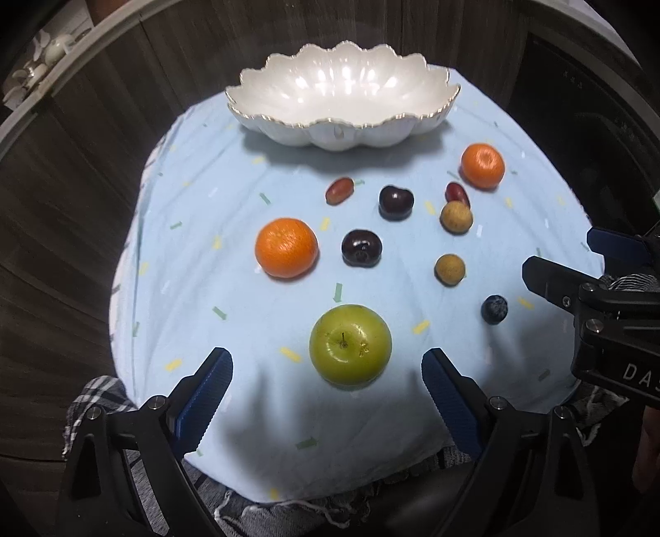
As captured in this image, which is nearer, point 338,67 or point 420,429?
point 420,429

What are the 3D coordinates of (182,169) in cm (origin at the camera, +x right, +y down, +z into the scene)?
(-19.0, -14.7, 27.1)

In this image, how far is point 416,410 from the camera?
0.14 metres

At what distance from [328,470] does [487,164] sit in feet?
0.95

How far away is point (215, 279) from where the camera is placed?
201 millimetres

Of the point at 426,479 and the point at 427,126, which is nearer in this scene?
the point at 426,479

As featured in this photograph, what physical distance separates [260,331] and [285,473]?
0.11 meters

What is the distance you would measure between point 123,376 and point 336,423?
0.20 m

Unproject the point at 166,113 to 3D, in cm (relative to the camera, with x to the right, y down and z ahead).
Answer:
(-43.1, -44.9, 47.0)

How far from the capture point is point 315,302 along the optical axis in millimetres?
185

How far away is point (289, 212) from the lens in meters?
0.22

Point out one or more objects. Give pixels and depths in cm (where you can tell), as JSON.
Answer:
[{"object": "light blue cloth", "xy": [248, 314], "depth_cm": 18.7}, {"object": "empty white scalloped bowl", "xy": [342, 89], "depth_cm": 30.9}, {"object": "green apple", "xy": [350, 345], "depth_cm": 13.1}, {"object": "checked grey cloth", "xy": [103, 397]}, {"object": "blueberry", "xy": [494, 309], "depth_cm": 15.7}]

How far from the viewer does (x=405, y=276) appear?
0.19 m

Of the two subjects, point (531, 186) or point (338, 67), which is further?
point (338, 67)

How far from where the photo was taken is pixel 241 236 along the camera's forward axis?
215mm

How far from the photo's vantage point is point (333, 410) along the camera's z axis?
0.496ft

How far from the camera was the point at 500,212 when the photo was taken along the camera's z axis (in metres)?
0.20

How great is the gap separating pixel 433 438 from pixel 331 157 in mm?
273
